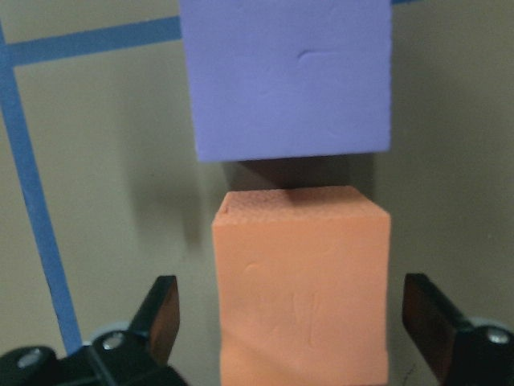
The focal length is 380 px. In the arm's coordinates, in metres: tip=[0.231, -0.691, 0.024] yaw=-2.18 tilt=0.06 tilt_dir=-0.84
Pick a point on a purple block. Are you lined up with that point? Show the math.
Purple block: pixel (290, 76)
Going straight down, the gripper lands at: (290, 283)
Gap right in the image ~ -0.003 m
Gap up in the image ~ 0.079 m
Image right, in the arm's axes = (cos(yaw), sin(yaw)) = (cos(-2.18), sin(-2.18)) = (-0.572, -0.820)
Image up, in the arm's axes = (-sin(yaw), cos(yaw)) = (0.820, -0.572)
Move = gap right * image right + gap up * image up = -0.003 * (-0.572, -0.820) + 0.079 * (0.820, -0.572) = (0.066, -0.043) m
Target = tip + move = (0.231, -0.691) + (0.066, -0.043) = (0.297, -0.734) m
Distance to move = sqrt(0.066**2 + (-0.043)**2) = 0.079 m
Lined up (within 0.02 m)? 0.079 >= 0.02, so no
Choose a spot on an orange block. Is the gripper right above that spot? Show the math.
Orange block: pixel (302, 252)
Going straight down, the gripper lands at: (290, 283)
Gap right in the image ~ 0.001 m
Gap up in the image ~ 0.024 m
Image right, in the arm's axes = (cos(yaw), sin(yaw)) = (cos(-2.18), sin(-2.18)) = (-0.572, -0.820)
Image up, in the arm's axes = (-sin(yaw), cos(yaw)) = (0.820, -0.572)
Move = gap right * image right + gap up * image up = 0.001 * (-0.572, -0.820) + 0.024 * (0.820, -0.572) = (0.019, -0.015) m
Target = tip + move = (0.231, -0.691) + (0.019, -0.015) = (0.250, -0.706) m
Distance to move = sqrt(0.019**2 + (-0.015)**2) = 0.024 m
Lined up (within 0.02 m)? 0.024 >= 0.02, so no
